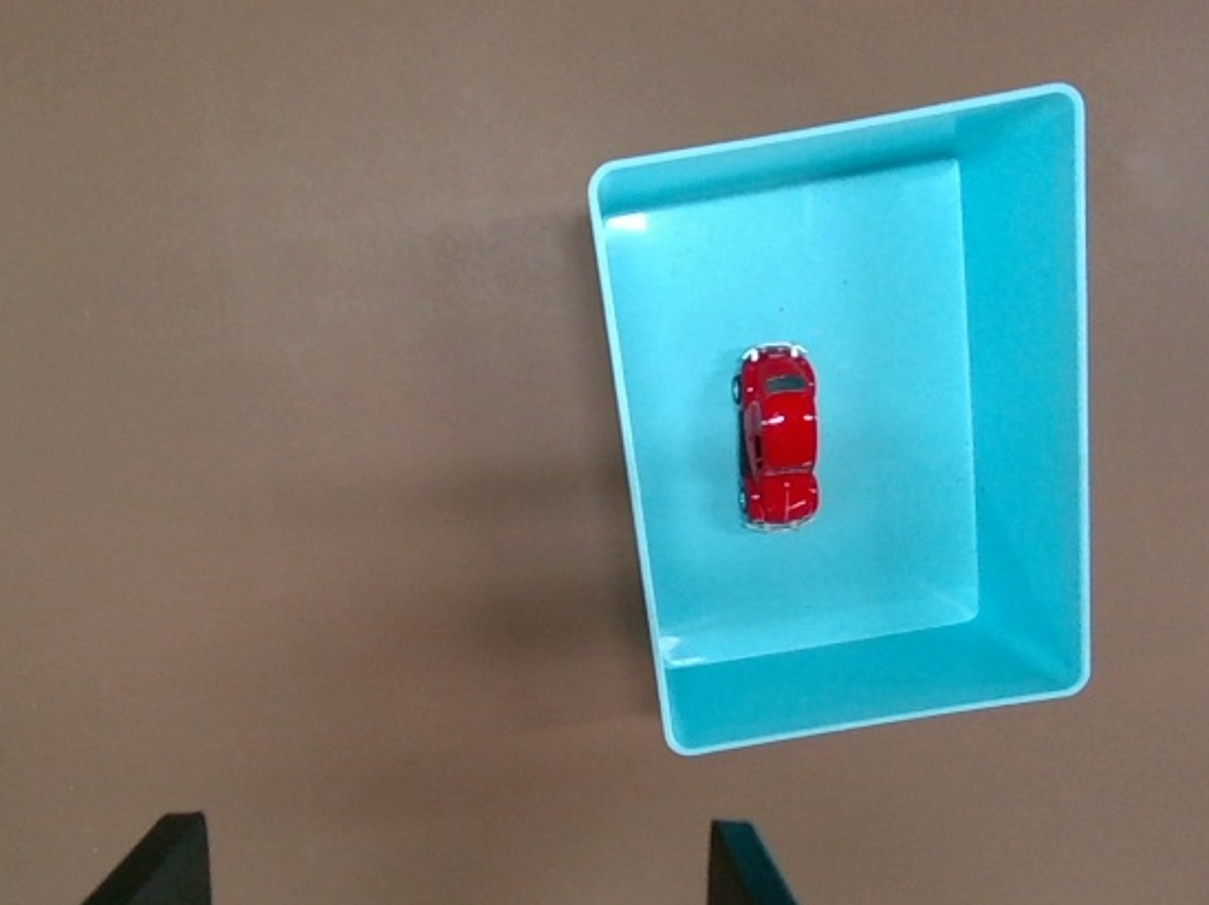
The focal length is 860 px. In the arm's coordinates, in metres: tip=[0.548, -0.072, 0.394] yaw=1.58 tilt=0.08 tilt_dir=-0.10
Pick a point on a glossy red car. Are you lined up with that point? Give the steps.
Glossy red car: pixel (774, 384)
Where the gripper would land: (505, 503)
Gap right in the image: about 0.159 m
Gap up in the image: about 0.076 m
Image right, in the arm's axes = (cos(yaw), sin(yaw)) = (cos(1.58), sin(1.58)) = (-0.009, 1.000)
Image up, in the arm's axes = (-sin(yaw), cos(yaw)) = (-1.000, -0.009)
Move = gap right * image right + gap up * image up = 0.159 * (-0.009, 1.000) + 0.076 * (-1.000, -0.009) = (-0.077, 0.158) m
New position = tip + move = (0.548, -0.072) + (-0.077, 0.158) = (0.471, 0.086) m
Length of the move = sqrt((-0.077)^2 + 0.158^2) = 0.176 m
Lined up (within 0.02 m)? 0.176 >= 0.02, so no
